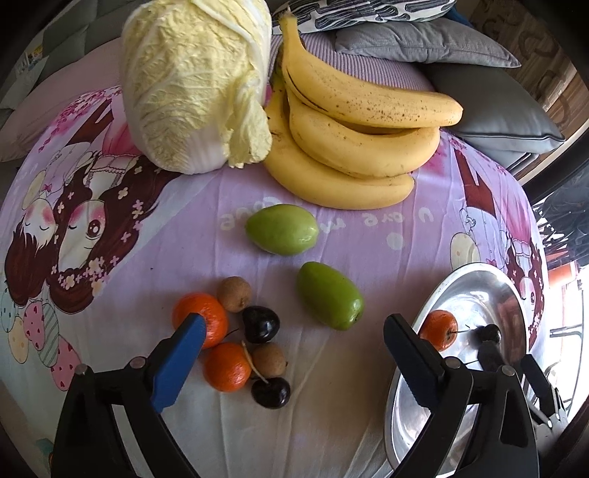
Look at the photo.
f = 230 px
point (352,107) observed depth (cm):
13.1
distance camera to point (343,356) (cm):
16.1
the bowl at (475,287)-the napa cabbage at (191,85) closer to camera:
napa cabbage
point (296,298) distance to camera (cm):
17.1
